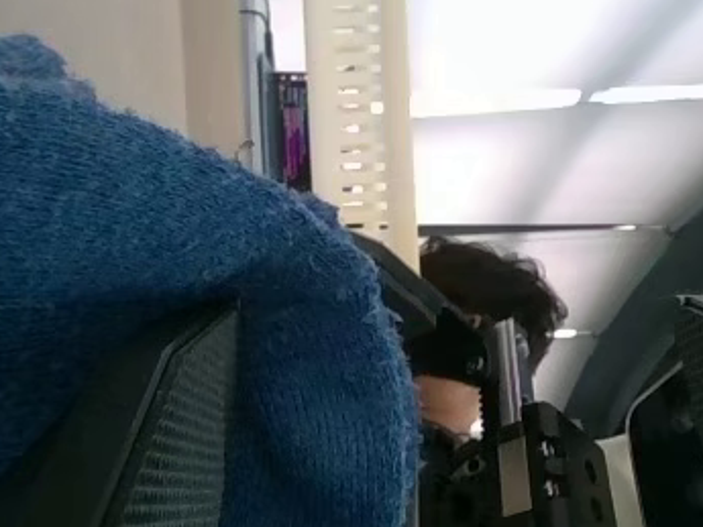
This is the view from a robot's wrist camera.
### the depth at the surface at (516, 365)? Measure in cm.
About 21.6 cm from the camera.

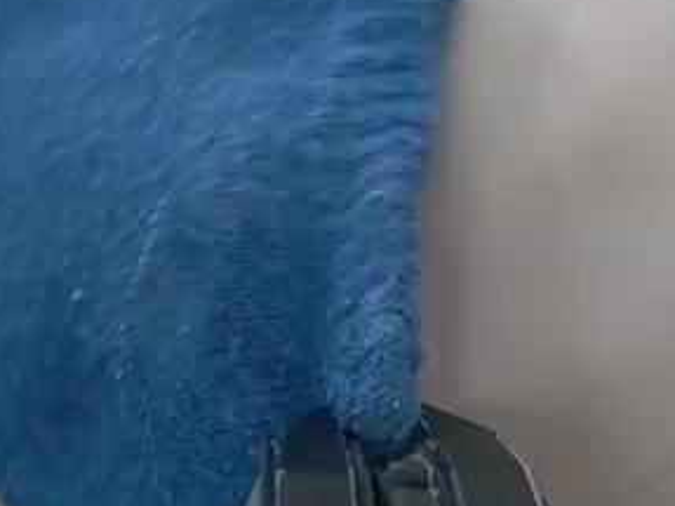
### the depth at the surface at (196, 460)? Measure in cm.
About 9.8 cm from the camera.

